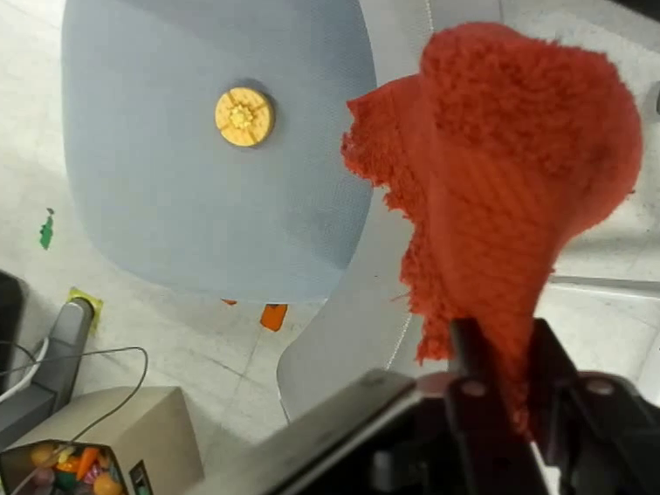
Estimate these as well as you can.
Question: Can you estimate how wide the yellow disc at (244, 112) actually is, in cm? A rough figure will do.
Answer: 7 cm

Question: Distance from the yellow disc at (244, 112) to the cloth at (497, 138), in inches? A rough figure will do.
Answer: 29 in

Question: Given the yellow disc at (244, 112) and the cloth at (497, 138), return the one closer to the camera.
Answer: the cloth

